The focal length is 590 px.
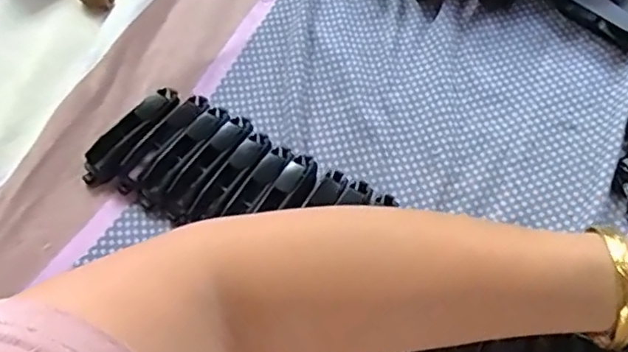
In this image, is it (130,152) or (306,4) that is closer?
(130,152)

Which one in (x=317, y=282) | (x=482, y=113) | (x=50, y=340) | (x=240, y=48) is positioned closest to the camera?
(x=50, y=340)

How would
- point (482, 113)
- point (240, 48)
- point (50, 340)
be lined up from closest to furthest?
1. point (50, 340)
2. point (482, 113)
3. point (240, 48)

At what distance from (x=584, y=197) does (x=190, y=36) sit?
0.959ft

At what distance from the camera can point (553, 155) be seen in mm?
360

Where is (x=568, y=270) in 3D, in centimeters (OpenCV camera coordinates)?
(10.8, 4.1, 24.0)

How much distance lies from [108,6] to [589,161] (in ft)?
1.191

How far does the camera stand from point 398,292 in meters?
0.250

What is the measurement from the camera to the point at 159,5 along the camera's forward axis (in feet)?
1.464

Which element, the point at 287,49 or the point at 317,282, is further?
the point at 287,49

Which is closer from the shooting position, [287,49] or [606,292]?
[606,292]

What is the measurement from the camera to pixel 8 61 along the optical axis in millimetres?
456

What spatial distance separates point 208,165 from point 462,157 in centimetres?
16.0

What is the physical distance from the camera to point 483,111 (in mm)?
383

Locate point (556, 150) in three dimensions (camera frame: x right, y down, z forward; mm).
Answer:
(156, -16, 361)

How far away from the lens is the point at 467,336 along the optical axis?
26.3 cm

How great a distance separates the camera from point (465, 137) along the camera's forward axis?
376mm

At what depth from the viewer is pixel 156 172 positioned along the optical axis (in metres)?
0.384

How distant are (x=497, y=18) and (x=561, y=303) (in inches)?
9.41

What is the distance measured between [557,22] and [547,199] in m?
0.144

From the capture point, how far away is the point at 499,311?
0.251m

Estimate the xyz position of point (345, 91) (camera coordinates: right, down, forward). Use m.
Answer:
(0.022, -0.058, 0.400)

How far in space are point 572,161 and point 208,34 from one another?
0.880 ft
